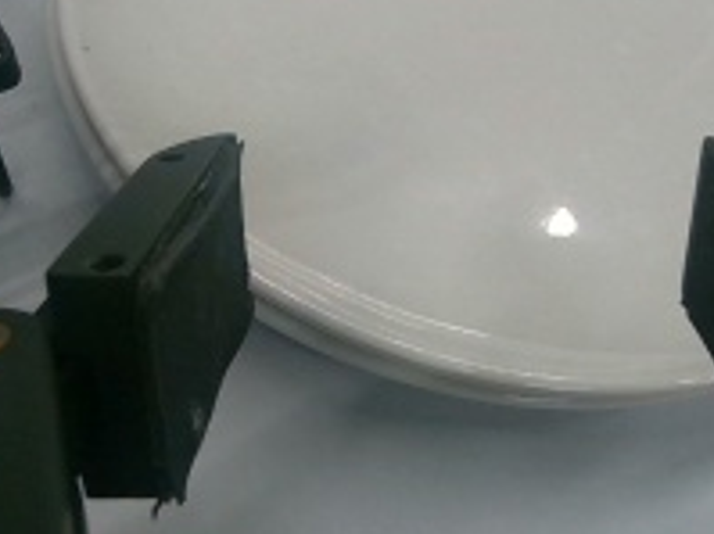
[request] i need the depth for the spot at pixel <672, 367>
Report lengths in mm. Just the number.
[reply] 129
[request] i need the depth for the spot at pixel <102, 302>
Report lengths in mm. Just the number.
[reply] 74
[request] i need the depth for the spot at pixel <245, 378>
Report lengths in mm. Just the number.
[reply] 143
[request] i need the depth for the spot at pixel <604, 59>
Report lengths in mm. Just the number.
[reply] 197
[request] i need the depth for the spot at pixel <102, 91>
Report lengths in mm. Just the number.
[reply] 146
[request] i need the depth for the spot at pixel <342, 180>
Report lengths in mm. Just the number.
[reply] 167
